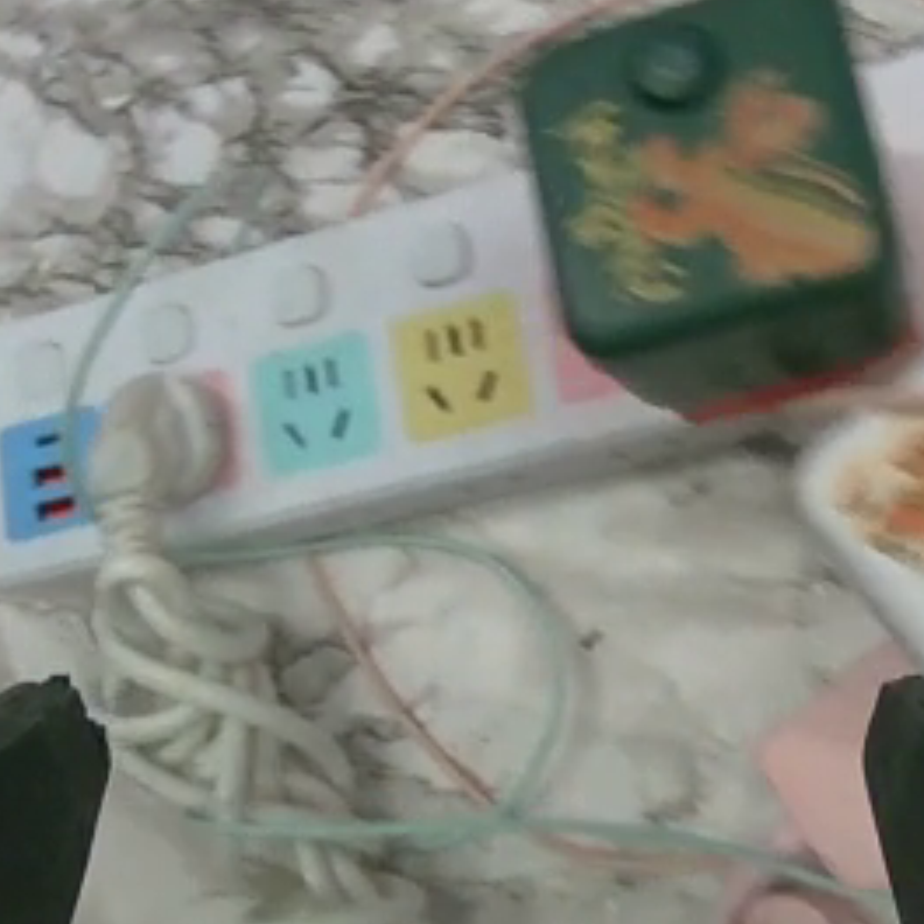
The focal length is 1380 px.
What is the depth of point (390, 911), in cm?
35.9
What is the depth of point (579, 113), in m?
0.229
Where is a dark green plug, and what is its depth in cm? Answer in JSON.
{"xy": [705, 148], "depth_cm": 22.1}
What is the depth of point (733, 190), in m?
0.220
